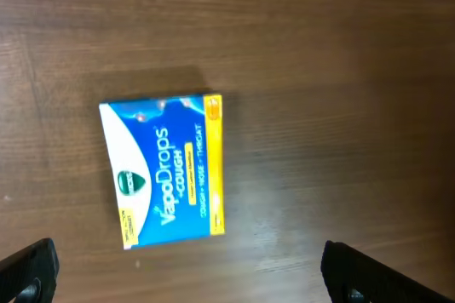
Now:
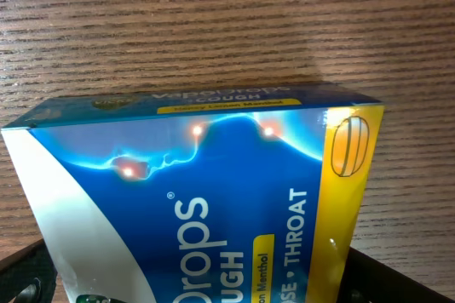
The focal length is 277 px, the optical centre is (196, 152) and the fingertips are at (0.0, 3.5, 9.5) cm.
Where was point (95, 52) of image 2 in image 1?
[122, 81]
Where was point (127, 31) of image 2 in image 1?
[134, 74]
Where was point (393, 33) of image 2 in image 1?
[233, 72]
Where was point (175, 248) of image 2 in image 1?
[157, 149]
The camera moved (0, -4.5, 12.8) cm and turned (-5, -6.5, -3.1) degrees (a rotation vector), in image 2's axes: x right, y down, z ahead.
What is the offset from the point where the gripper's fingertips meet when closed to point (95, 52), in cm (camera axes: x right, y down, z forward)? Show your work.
Same point in image 1: (122, 81)
Lens distortion: small
Corrected for the turn = (122, 81) rotated by (5, 6.5, 3.1) degrees = (158, 53)
Disparity in x = 158 - 95 = 63 px
Pixels from centre = 158 - 196 = -38 px
Depth = (focal length * move right - pixels from centre * move ahead) / disparity = (277 * 0 - (-38) * 12.8) / 63 = (0 - (-486.4)) / 63 = 486.4 / 63 = 7.7 cm
Right of the camera = (x - centre x) * depth / focal length = (95 - 196) * 7.7 / 277 = -2.8 cm
Down from the camera = (y - centre y) * depth / focal length = (52 - 152) * 7.7 / 277 = -2.8 cm
From the fingertips = (right, down, depth) - fingertips = (-2.8, -2.8, 7.7) - (0.0, 3.5, 9.5) = (-2.8, -6.3, -1.8) cm
Between the fingers? no
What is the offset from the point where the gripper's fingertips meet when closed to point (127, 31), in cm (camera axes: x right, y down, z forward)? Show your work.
Same point in image 1: (134, 74)
Lens distortion: small
Corrected for the turn = (134, 74) rotated by (5, 6.5, 3.1) degrees = (170, 46)
Disparity in x = 170 - 127 = 43 px
Pixels from centre = 170 - 196 = -26 px
Depth = (focal length * move right - pixels from centre * move ahead) / disparity = (277 * 0 - (-26) * 12.8) / 43 = (0 - (-332.8)) / 43 = 332.8 / 43 = 7.7 cm
Right of the camera = (x - centre x) * depth / focal length = (127 - 196) * 7.7 / 277 = -1.9 cm
Down from the camera = (y - centre y) * depth / focal length = (31 - 152) * 7.7 / 277 = -3.4 cm
From the fingertips = (right, down, depth) - fingertips = (-1.9, -3.4, 7.7) - (0.0, 3.5, 9.5) = (-1.9, -6.9, -1.8) cm
Between the fingers? no
